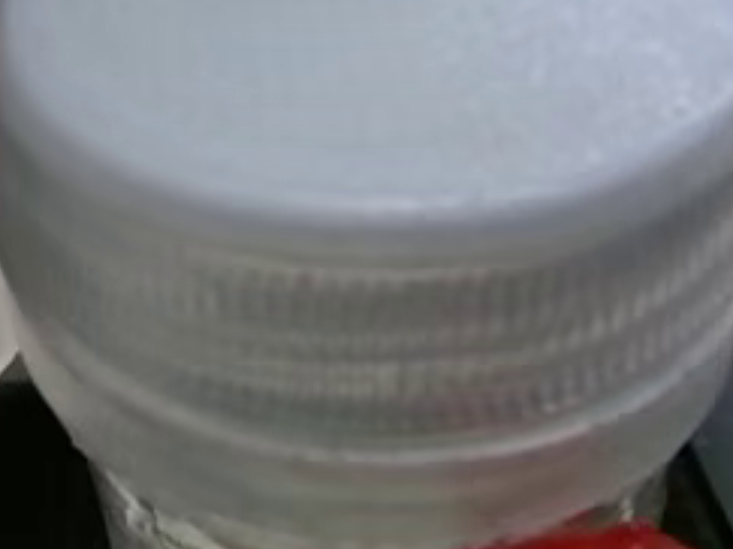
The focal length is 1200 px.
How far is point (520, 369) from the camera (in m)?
0.050
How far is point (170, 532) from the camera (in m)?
0.059
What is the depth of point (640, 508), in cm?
6.1
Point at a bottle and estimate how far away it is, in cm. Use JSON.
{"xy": [342, 414], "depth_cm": 5.1}
